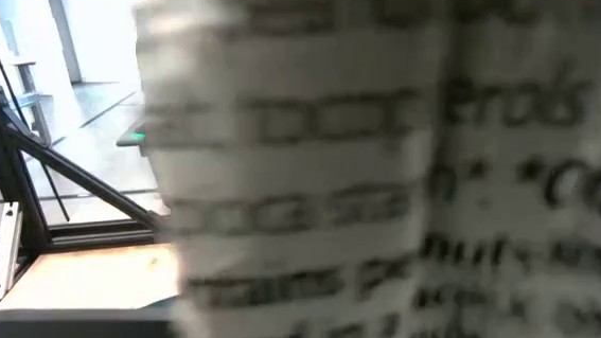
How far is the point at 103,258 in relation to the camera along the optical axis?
60.4 centimetres

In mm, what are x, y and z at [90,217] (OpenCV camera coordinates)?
(-431, 100, 702)

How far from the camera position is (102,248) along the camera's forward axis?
24.70 inches

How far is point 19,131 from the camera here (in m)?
0.533

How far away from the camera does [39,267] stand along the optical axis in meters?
0.581

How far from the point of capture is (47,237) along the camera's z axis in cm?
61.3

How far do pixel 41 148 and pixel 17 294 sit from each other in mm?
227

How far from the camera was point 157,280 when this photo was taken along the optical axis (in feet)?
1.806

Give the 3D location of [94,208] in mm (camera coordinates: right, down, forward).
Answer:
(-441, 84, 734)

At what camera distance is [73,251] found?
620 mm

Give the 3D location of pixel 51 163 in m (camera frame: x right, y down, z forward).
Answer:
(-0.405, -0.008, 0.558)

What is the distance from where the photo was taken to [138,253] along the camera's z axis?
613 millimetres

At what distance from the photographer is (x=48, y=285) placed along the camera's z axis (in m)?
0.539
